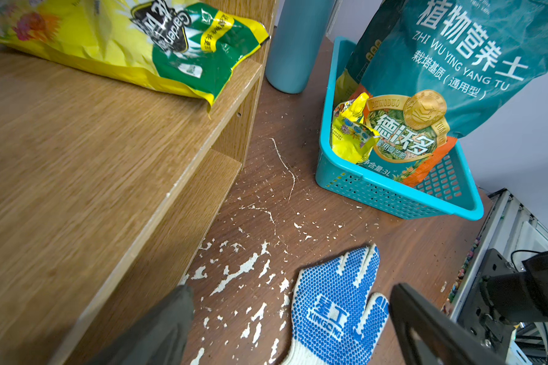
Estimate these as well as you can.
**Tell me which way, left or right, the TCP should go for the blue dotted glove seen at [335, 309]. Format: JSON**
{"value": "right"}

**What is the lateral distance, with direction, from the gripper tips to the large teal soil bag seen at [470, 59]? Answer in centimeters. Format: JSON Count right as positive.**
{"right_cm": 22.8}

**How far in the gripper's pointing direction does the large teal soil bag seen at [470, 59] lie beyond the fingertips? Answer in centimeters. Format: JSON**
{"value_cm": 23.1}

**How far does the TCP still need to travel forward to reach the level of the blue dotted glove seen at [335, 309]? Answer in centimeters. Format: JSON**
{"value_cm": 10.3}

